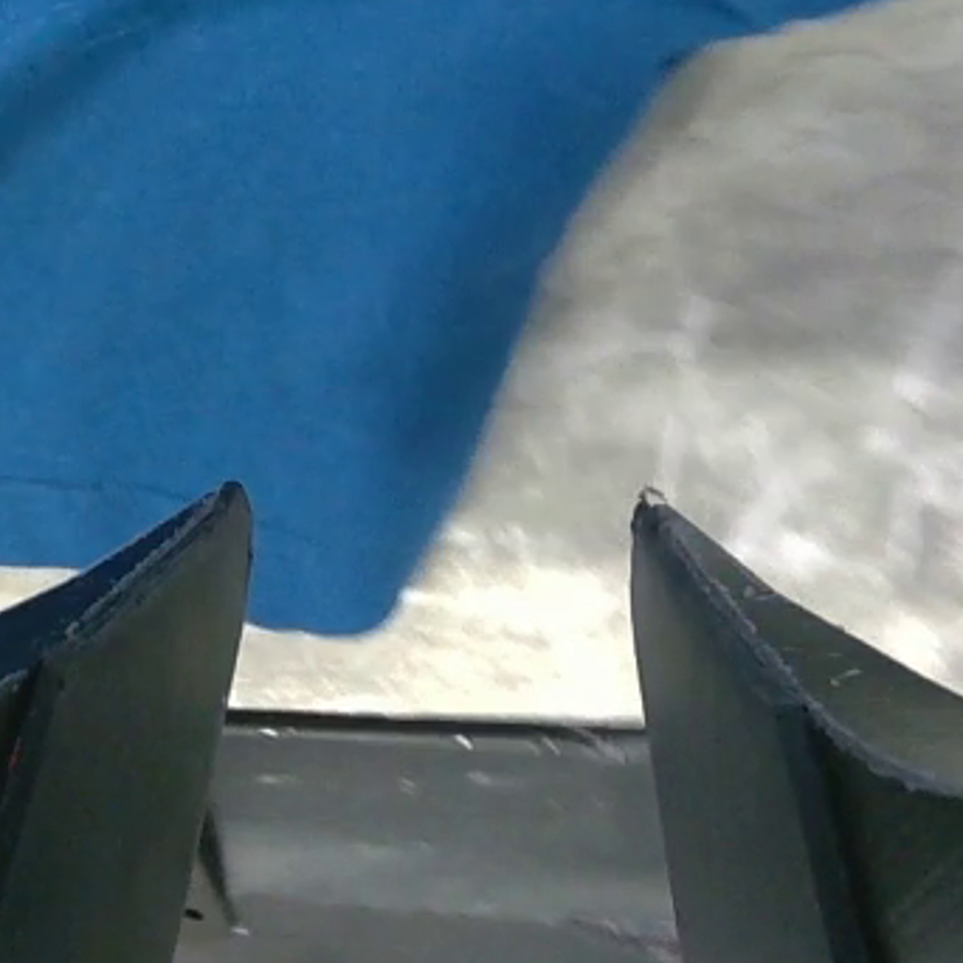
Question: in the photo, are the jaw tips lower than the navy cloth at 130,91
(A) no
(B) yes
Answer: B

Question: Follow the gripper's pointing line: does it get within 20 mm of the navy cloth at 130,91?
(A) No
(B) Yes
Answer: A

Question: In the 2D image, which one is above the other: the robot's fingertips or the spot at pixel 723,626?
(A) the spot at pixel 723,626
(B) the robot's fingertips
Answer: B

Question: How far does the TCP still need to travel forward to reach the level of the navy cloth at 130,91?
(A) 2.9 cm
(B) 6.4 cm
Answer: B

